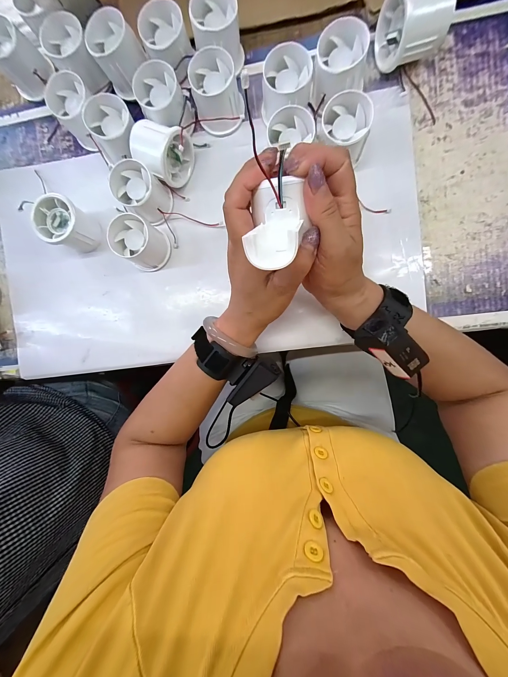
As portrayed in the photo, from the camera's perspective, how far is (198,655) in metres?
0.129

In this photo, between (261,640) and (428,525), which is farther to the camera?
(428,525)

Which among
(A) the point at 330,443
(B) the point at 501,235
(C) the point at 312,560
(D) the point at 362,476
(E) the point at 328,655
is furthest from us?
(B) the point at 501,235

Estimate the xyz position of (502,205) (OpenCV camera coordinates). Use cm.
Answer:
(28.8, -15.4, 27.9)

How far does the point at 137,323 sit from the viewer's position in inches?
13.25

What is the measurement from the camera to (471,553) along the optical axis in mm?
155

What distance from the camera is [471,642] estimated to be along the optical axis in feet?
0.404

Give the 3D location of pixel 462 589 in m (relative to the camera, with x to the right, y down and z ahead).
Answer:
(0.121, 0.146, 0.140)

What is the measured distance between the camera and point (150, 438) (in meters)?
0.272

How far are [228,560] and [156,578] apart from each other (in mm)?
47

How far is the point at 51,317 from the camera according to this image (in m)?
0.347

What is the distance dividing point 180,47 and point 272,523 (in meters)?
0.485

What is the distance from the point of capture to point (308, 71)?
0.254 m

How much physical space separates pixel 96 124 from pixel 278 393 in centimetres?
47.2

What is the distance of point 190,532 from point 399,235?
37.1 cm

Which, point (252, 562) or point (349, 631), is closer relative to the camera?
point (349, 631)

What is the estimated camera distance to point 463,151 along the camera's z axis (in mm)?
279

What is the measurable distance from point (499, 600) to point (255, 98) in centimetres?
49.6

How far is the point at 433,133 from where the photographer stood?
0.281 meters

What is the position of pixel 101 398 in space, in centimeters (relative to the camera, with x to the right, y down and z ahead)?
(-35.1, 14.0, 55.6)

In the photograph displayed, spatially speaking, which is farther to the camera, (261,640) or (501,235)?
(501,235)

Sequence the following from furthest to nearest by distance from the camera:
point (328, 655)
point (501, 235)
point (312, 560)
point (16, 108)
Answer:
point (16, 108) > point (501, 235) > point (312, 560) > point (328, 655)

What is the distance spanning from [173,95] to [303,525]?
1.460 ft
